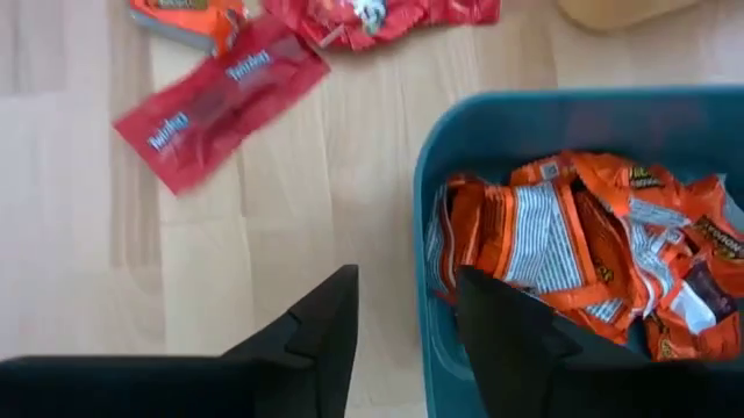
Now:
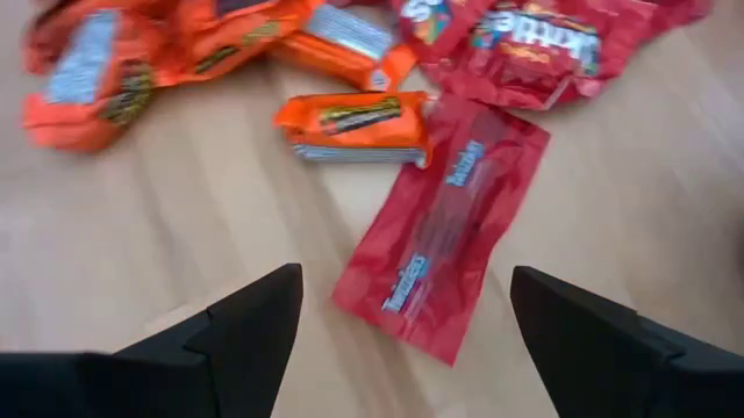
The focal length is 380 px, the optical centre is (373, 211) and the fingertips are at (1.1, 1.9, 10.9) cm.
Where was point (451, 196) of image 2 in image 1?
[227, 85]
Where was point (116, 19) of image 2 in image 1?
out of view
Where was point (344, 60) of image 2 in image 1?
out of view
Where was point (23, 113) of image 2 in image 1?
out of view
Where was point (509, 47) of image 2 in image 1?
out of view
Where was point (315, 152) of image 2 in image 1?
[140, 19]
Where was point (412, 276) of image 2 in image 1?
[173, 127]
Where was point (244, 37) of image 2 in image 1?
out of view
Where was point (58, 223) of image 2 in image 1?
out of view
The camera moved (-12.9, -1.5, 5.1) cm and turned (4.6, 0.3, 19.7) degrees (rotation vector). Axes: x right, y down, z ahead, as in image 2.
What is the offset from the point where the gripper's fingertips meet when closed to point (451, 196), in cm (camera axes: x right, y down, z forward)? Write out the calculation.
Match in image 1: (227, 85)
Lens distortion: small
With the camera's turn undone = (227, 85) rotated by (-4.6, -0.3, -19.7) degrees = (199, 173)
Shift in x = 199 - 451 = -252 px
Pixels from centre = 199 - 373 = -174 px
Depth = (focal length × move right - pixels from centre × move ahead) / shift = (380 × (-12.9) - (-174) × 5.1) / (-252) = (-4902 - (-887.4)) / (-252) = -4014.6 / (-252) = 15.9 cm
Right of the camera = (x - centre x) × depth / focal length = (451 - 373) × 15.9 / 380 = 3.3 cm
Down from the camera = (y - centre y) × depth / focal length = (196 - 211) × 15.9 / 380 = -0.6 cm
Offset = (right, down, depth) - fingertips = (3.3, -0.6, 15.9) - (1.1, 1.9, 10.9) = (2.2, -2.5, 5.0) cm
If I closed now, would that point be between the fingertips? no
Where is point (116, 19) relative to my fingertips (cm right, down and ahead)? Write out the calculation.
Match in image 1: out of view, so can't triangulate
Depth by eye ≈ 15.6 cm
Right of the camera ≈ -10.7 cm
Down from the camera ≈ -8.0 cm
Offset = (right, down, depth) - fingertips = (-10.7, -8.0, 15.6) - (1.1, 1.9, 10.9) = (-11.8, -9.9, 4.7) cm
If I closed now, would that point be between the fingertips? no
